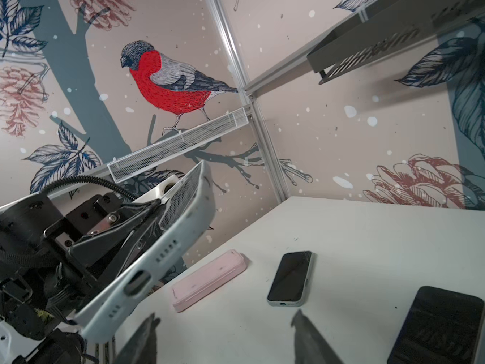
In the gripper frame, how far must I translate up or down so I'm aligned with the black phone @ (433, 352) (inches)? 8.2 inches down.
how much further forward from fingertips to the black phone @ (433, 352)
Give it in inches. 4.7 inches.
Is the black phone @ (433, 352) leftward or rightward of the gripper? Right.
